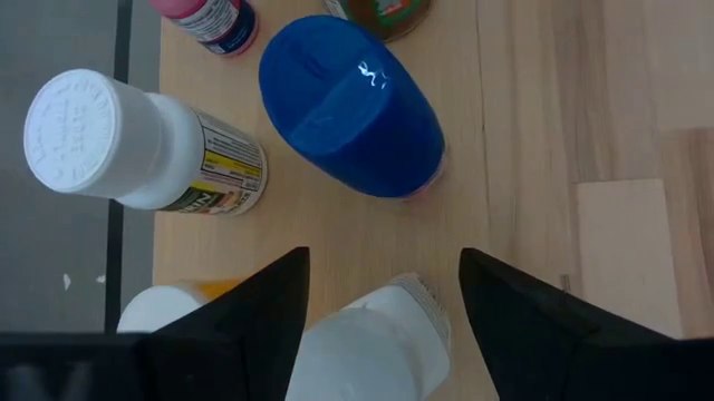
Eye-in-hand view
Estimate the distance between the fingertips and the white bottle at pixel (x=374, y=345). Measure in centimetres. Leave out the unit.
2.3
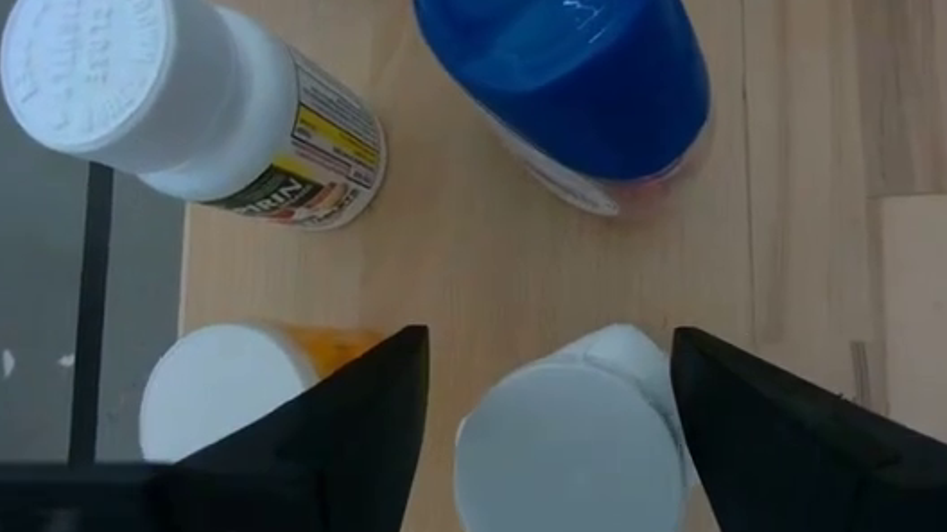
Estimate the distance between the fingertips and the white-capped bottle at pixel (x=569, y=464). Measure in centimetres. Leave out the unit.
2.1
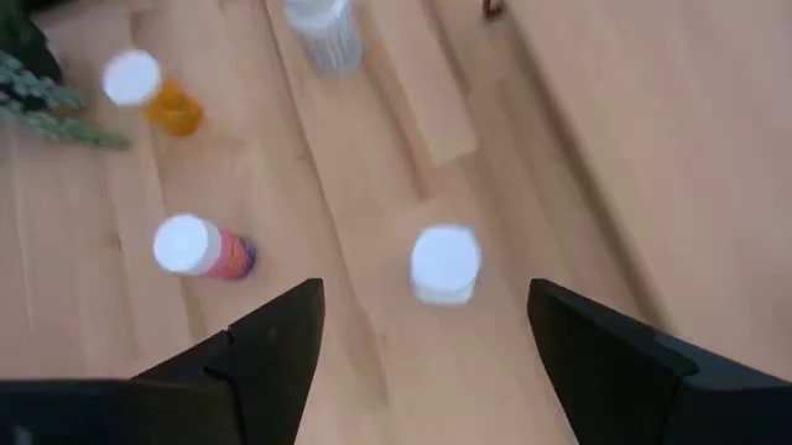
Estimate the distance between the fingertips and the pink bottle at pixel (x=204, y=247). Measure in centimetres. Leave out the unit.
19.9
